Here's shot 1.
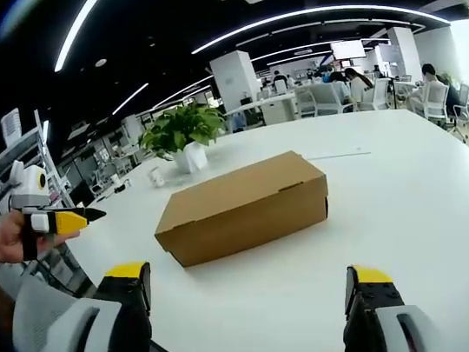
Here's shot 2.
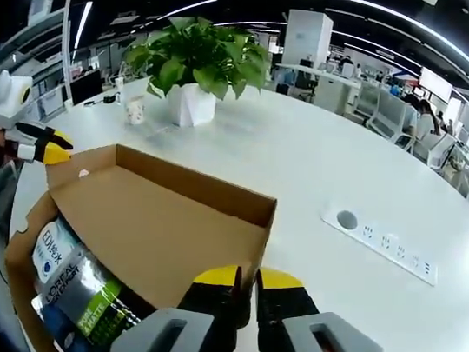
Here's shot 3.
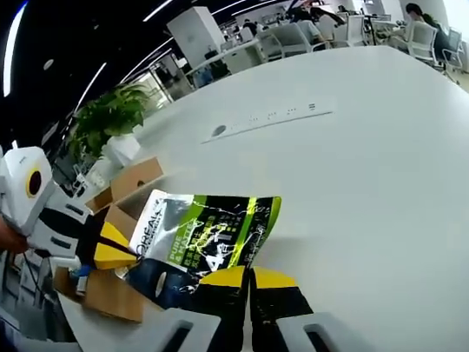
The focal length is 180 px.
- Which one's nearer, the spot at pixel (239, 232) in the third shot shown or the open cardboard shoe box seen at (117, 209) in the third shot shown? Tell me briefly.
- The spot at pixel (239, 232) in the third shot shown is closer.
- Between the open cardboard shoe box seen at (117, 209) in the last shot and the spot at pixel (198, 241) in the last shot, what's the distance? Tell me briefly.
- I get 0.162 metres.
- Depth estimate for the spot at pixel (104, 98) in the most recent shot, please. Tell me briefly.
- Looks like 0.490 metres.
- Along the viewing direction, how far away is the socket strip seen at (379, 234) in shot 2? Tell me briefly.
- Approximately 0.235 metres.
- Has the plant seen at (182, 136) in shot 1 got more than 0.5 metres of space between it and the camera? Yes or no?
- yes
